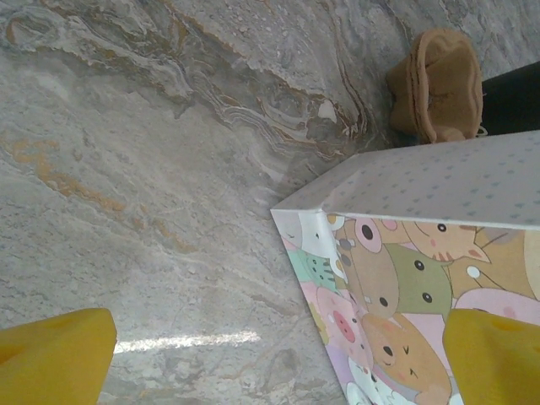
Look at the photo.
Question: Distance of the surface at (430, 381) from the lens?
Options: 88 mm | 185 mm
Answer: 185 mm

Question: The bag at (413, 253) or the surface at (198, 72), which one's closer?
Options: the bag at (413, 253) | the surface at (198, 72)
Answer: the bag at (413, 253)

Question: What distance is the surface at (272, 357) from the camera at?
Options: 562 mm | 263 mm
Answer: 263 mm

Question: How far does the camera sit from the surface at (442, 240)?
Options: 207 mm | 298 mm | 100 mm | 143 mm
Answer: 143 mm

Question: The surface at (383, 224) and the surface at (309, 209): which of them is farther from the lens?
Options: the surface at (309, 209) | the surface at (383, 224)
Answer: the surface at (309, 209)

